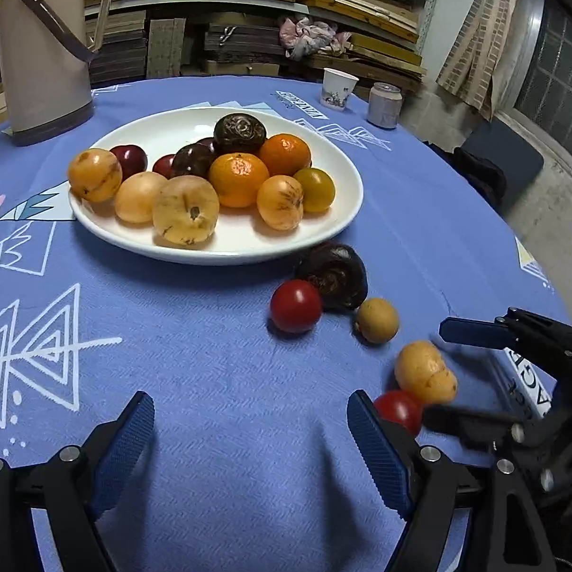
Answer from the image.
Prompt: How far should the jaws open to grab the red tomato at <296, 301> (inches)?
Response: 1.1 inches

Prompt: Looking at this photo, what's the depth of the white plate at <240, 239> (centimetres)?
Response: 20.5 centimetres

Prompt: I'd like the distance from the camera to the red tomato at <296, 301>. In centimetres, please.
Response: 15.6 centimetres

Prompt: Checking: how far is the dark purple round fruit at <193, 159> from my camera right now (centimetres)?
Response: 18.2 centimetres

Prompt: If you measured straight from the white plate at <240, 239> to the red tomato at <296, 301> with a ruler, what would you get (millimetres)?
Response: 75 millimetres

